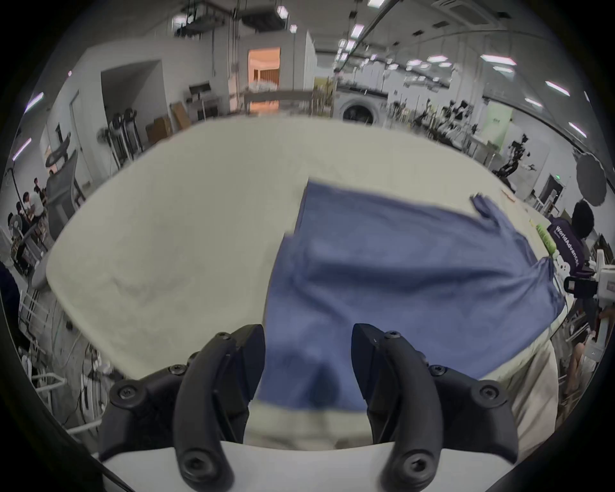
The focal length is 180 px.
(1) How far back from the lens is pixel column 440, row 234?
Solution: That's 25.8 cm.
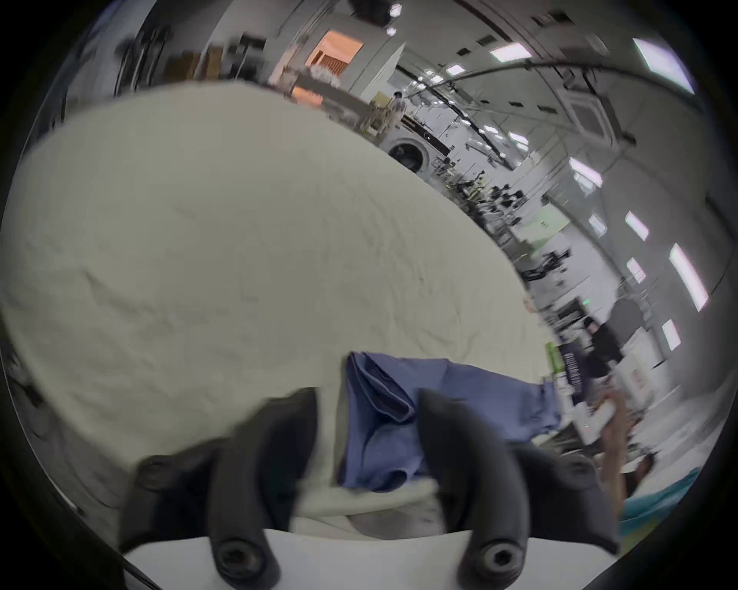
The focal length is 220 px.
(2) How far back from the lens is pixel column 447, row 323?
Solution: That's 32.4 cm.
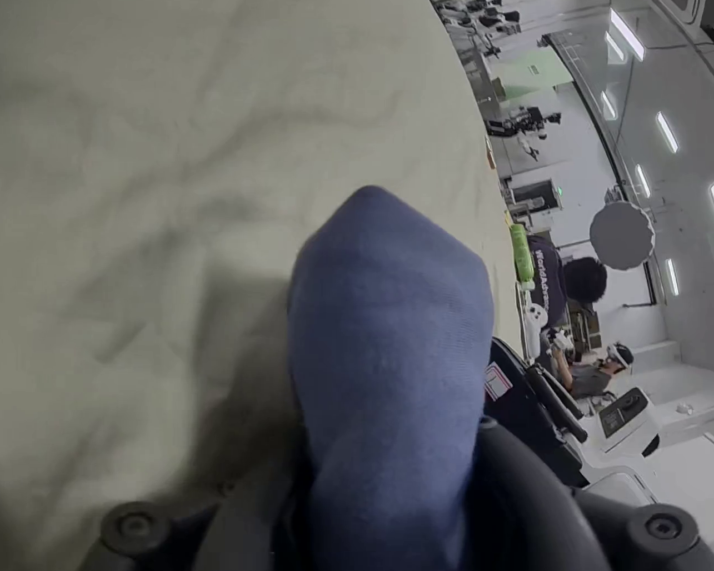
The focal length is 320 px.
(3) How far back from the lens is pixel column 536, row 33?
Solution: That's 465.3 cm.
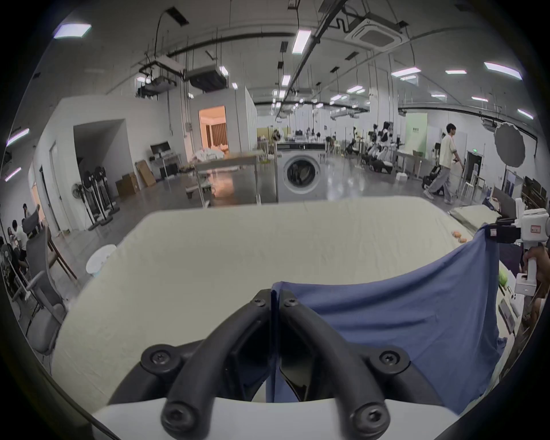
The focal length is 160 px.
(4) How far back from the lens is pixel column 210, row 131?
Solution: That's 601.6 cm.
